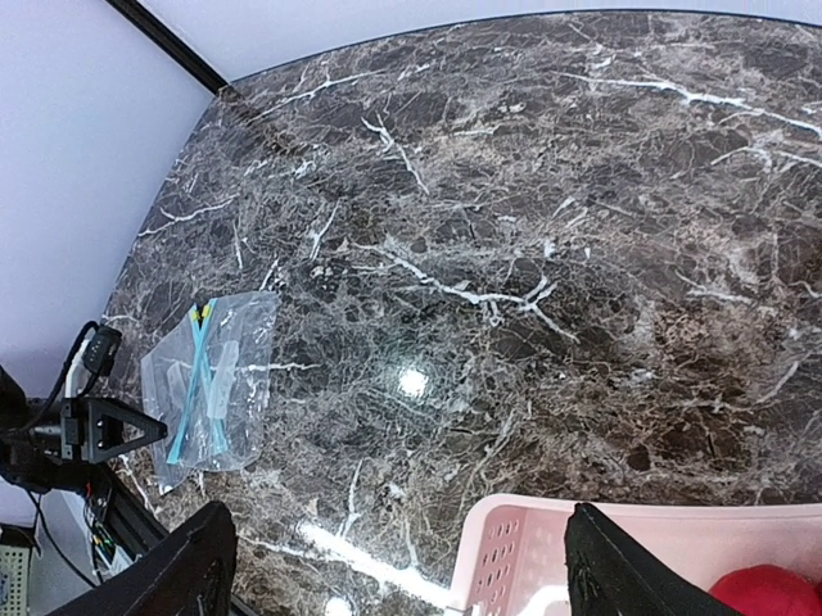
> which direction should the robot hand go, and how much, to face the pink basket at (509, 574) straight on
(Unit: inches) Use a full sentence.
The horizontal and vertical correction to target the pink basket is 2.7 inches right and 6.5 inches down.
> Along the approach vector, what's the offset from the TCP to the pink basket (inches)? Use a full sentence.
Along where the gripper points, the separation between its tips and the pink basket is 3.2 inches.
